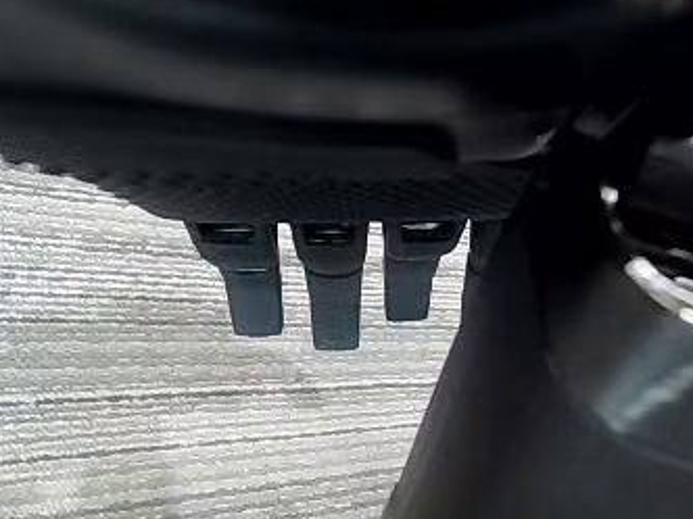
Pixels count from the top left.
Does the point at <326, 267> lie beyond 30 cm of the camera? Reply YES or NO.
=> NO.
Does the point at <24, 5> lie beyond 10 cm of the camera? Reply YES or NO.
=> NO.
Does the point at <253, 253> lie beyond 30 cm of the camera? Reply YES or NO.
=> NO.
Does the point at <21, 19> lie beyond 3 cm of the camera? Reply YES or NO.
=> YES.
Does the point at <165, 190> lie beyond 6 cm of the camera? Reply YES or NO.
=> YES.
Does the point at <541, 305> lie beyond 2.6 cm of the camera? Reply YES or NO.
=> YES.
